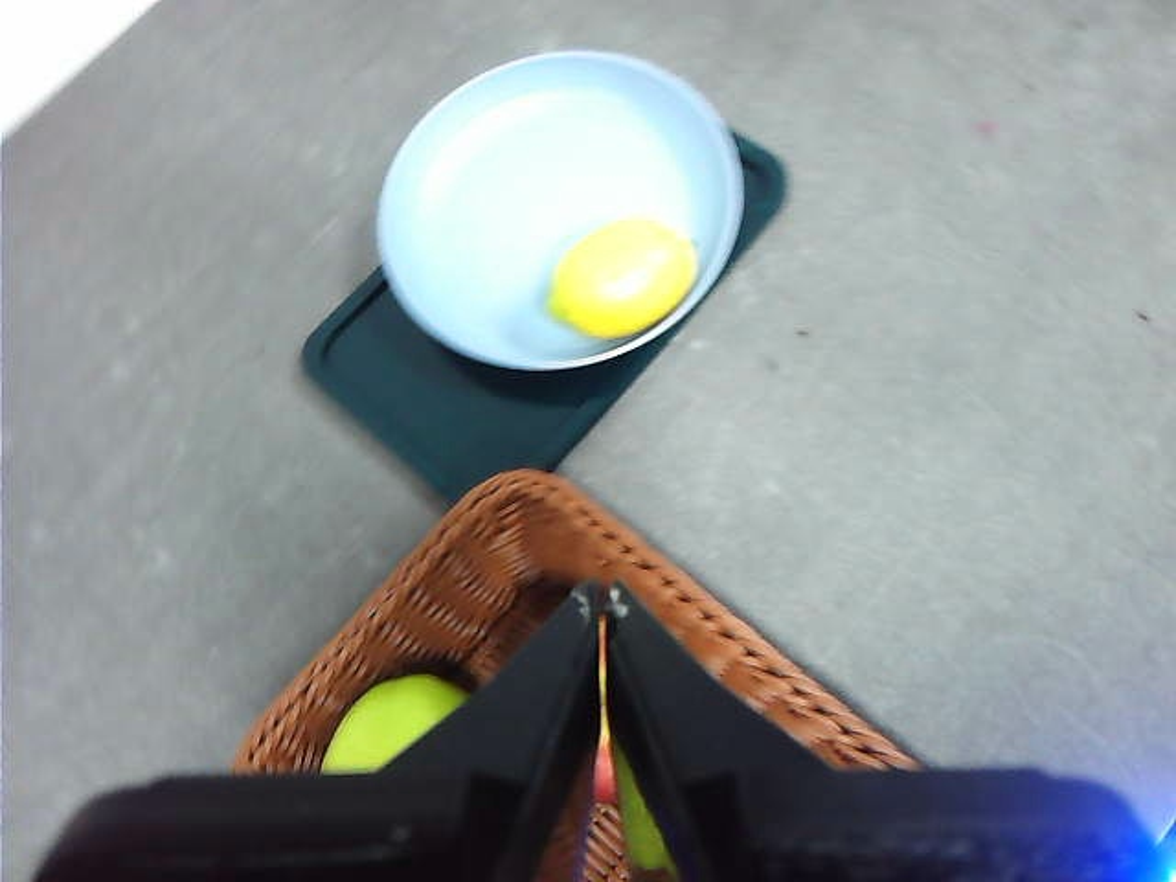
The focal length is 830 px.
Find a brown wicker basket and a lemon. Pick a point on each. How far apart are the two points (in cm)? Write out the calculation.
Brown wicker basket: at (524, 537), depth ≈ 39.3 cm
Lemon: at (631, 271), depth ≈ 41.7 cm
Gap across the image ≈ 14.0 cm
Depth gap = 41.7 − 39.3 = 2.4 cm
Total distance = √(gap across the image² + depth gap²) = √(14.0² + 2.4²) = 14.2 cm
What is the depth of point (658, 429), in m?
0.44
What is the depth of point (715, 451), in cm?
43.3
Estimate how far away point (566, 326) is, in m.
0.46
